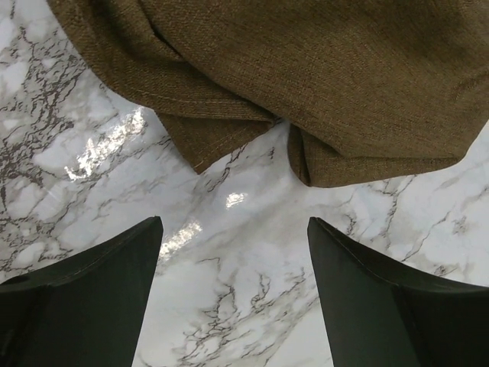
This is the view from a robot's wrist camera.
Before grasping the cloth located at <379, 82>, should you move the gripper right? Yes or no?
Yes.

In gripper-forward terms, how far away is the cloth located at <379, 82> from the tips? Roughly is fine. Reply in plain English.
Only counting the approach direction, the cloth located at <379, 82> is forward of the fingertip plane by 73 millimetres.

